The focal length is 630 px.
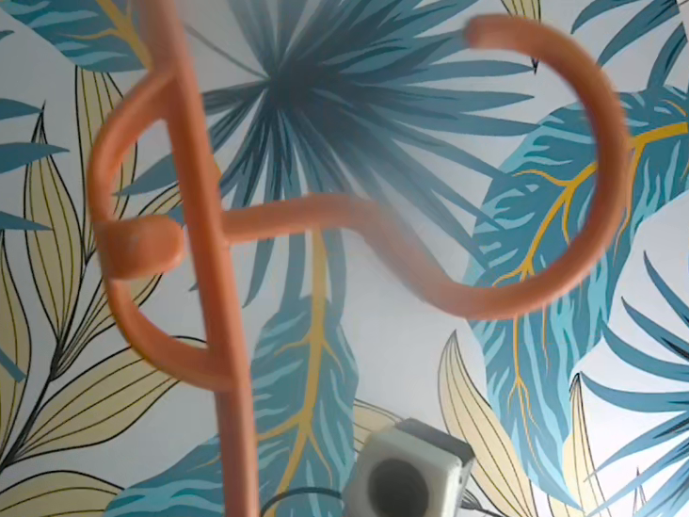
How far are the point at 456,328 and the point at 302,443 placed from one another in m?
0.20

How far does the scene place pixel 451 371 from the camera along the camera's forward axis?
27.07 inches

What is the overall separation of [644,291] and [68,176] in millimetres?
635

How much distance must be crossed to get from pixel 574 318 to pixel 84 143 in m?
0.55

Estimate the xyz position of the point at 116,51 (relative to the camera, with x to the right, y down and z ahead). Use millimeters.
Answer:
(-226, -190, 606)

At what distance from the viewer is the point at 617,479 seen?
747mm

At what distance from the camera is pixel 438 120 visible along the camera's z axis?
69.2cm

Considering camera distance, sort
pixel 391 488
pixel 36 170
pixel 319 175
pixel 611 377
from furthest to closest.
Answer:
1. pixel 611 377
2. pixel 319 175
3. pixel 36 170
4. pixel 391 488

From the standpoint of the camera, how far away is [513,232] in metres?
0.71

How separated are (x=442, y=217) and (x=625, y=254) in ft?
0.72

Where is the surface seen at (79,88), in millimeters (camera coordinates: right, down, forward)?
(-259, -153, 596)

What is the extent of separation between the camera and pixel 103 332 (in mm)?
596

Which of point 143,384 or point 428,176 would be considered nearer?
point 143,384

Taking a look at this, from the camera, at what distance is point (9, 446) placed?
573 millimetres

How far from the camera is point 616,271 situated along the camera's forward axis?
0.74m

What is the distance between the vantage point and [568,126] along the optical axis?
731mm

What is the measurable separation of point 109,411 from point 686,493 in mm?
664

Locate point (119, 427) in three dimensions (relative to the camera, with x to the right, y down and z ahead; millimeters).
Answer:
(-223, 155, 599)

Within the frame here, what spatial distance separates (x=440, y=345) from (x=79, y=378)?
1.218 feet

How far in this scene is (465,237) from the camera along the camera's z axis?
2.281 feet

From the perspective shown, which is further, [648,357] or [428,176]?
[648,357]

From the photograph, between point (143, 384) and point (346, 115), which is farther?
point (346, 115)

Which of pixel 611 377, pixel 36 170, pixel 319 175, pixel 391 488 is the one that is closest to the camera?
pixel 391 488
